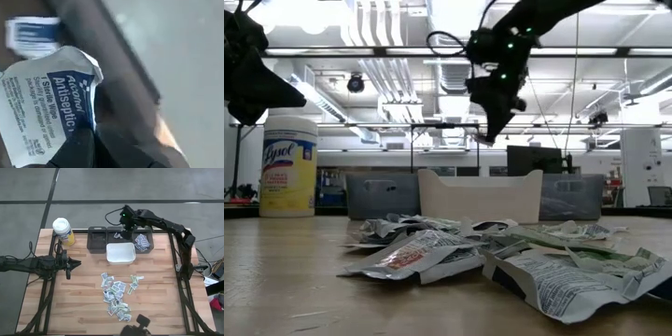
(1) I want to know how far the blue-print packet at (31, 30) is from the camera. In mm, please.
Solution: 264
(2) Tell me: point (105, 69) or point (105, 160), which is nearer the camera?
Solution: point (105, 160)
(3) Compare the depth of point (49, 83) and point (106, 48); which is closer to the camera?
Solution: point (49, 83)
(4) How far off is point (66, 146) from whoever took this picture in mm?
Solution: 82
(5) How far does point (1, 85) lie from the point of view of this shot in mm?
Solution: 111
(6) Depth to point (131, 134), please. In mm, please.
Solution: 286
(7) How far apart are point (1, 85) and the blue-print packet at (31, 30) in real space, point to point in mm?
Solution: 163
